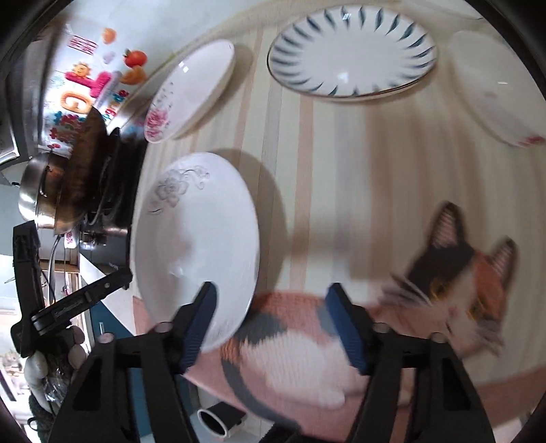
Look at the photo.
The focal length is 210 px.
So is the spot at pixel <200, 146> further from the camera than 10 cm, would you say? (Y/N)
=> Y.
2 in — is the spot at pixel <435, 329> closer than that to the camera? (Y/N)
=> N.
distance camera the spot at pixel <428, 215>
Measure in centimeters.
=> About 12 cm.
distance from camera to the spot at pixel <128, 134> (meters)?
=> About 0.43 m.
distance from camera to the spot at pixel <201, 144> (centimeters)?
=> About 25 cm.
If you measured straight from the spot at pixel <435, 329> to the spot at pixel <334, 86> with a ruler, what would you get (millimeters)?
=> About 229 mm.
